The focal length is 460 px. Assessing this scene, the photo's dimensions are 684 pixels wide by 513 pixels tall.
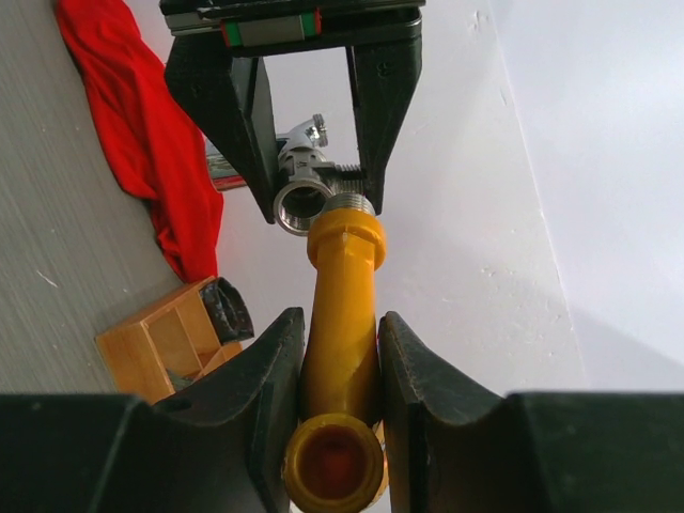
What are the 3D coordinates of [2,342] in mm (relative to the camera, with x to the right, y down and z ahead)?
(-244, 62, 331)

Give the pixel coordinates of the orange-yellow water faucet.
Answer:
(341, 310)

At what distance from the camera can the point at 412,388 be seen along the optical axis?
0.269ft

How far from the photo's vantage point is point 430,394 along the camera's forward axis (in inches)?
3.09

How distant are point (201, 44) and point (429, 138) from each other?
629mm

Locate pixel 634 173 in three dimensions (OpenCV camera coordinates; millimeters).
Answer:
(485, -137, 755)

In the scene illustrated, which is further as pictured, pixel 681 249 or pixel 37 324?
pixel 681 249

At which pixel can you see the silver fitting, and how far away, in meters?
[301, 201], 0.194 meters

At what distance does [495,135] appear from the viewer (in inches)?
29.09

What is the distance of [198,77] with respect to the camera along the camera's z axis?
151 mm

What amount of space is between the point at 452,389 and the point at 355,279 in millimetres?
61

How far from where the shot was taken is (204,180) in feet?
2.20

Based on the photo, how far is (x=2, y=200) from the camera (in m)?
0.38

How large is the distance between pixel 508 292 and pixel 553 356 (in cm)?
14.7

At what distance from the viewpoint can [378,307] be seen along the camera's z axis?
78.2cm

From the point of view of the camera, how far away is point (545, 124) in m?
0.74

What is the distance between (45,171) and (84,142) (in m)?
0.11

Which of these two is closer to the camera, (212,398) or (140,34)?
(212,398)

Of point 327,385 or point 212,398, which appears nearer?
point 212,398
